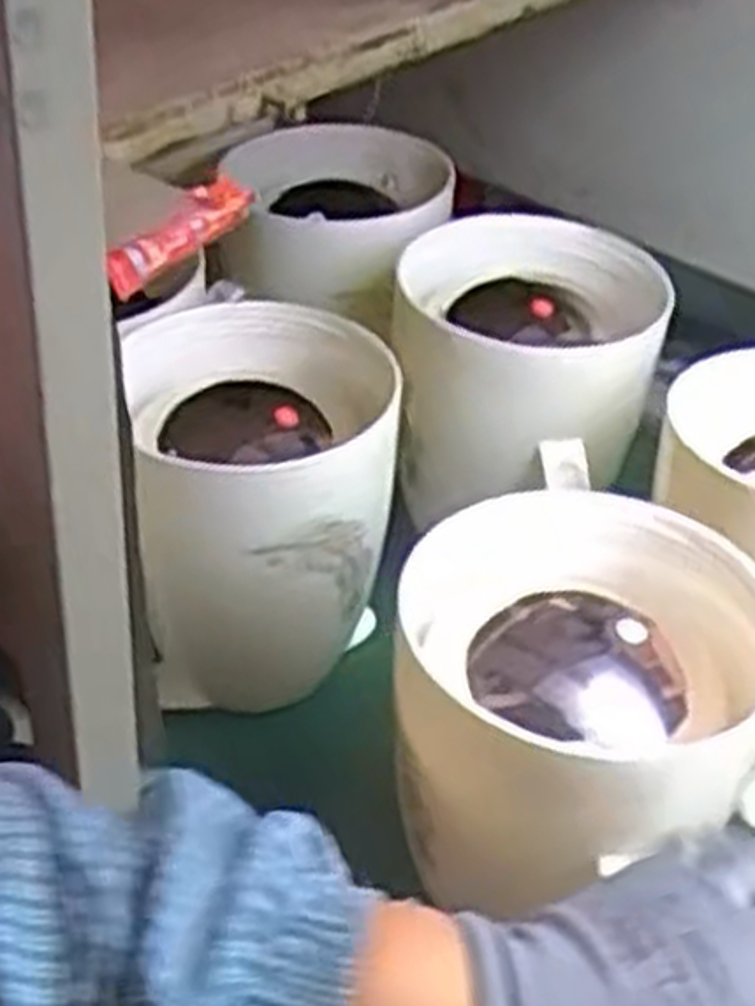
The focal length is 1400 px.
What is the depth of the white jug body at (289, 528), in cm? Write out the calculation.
Opposite edges: (261, 300), (261, 712)
Real size ~ 20.1 cm
Size in the image = 712 - 300 = 412 px
Depth = focal length * real size / size in the image = 1400 * 20.1 / 412 = 68.3 cm
